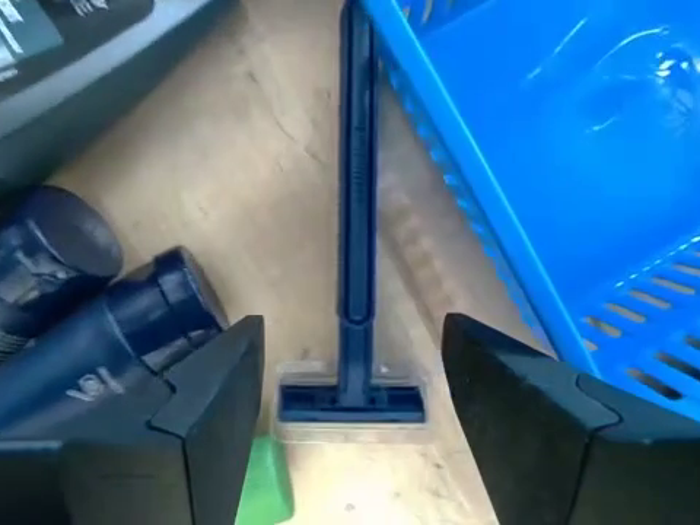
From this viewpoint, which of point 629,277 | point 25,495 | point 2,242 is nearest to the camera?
point 25,495

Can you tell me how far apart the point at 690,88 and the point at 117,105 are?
150 mm

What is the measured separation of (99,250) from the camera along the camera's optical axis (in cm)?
11.6

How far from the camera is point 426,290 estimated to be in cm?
13.3

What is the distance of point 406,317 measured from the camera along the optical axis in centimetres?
13.4

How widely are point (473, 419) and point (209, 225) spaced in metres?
0.082

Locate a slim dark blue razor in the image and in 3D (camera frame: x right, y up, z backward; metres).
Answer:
(355, 277), at (0.001, -0.004, -0.119)

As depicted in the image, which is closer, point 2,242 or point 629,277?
point 2,242

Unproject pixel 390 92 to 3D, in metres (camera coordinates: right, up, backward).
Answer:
(0.011, 0.046, -0.128)

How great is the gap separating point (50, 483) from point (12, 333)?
0.091m

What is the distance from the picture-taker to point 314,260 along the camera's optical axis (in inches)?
5.10

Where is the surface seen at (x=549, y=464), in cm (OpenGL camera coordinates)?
(2.8, -2.9, -6.9)

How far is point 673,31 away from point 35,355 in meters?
0.184

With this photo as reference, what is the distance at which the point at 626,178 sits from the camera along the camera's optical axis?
0.448ft

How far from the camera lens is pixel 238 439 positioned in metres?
0.082

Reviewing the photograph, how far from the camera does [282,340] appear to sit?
0.130 meters

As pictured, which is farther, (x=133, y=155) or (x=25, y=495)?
(x=133, y=155)

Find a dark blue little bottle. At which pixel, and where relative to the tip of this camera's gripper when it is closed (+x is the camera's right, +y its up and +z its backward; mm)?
(73,328), offset (-69, 3, 3)

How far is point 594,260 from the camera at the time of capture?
138 mm
